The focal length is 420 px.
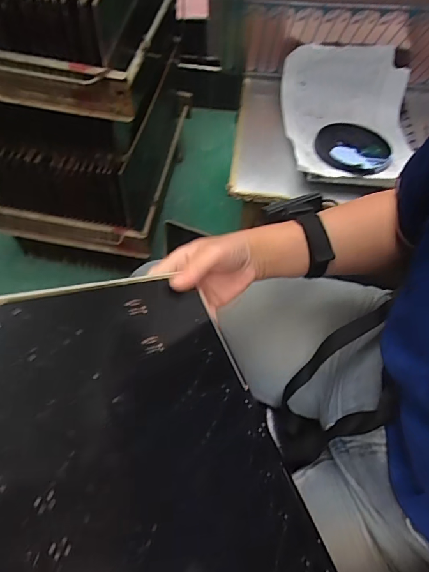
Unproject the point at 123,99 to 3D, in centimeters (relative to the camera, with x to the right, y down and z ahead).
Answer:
(-14.9, -30.5, 68.6)

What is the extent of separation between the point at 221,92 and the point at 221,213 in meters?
0.468

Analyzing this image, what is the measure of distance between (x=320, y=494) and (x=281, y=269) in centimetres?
26.6

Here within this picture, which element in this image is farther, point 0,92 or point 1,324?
point 0,92

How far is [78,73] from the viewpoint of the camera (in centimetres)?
64.1

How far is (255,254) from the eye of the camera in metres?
0.444

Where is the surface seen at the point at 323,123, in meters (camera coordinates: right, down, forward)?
(0.185, -0.275, 0.711)

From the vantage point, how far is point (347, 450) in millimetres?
472

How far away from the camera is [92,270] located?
3.859 feet

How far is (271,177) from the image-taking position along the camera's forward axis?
694 mm

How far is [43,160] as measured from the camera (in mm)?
816

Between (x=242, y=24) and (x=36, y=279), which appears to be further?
(x=36, y=279)

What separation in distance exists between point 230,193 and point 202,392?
1.281ft

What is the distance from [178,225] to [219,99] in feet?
2.559

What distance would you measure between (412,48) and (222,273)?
0.525 metres

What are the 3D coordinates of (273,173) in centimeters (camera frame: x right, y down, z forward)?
(9.8, -18.8, 70.0)

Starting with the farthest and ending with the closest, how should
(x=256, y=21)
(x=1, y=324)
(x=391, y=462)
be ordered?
(x=256, y=21), (x=391, y=462), (x=1, y=324)

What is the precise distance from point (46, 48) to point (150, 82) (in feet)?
2.337

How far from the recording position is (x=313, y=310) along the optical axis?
0.552 meters

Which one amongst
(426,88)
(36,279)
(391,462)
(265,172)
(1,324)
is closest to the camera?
(1,324)

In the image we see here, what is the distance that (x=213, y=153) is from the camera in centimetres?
140.4

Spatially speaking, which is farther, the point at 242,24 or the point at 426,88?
the point at 426,88

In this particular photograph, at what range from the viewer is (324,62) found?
0.680m
